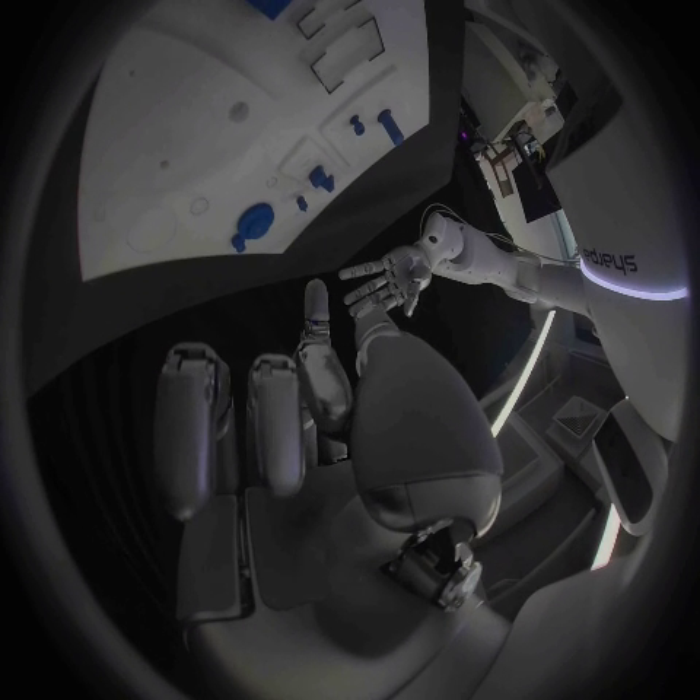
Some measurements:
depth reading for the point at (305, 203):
271 mm.
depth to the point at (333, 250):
614 mm.
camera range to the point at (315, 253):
554 mm.
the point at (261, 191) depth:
222 mm.
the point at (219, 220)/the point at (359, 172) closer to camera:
The point at (219, 220).
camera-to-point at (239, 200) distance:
209 mm.
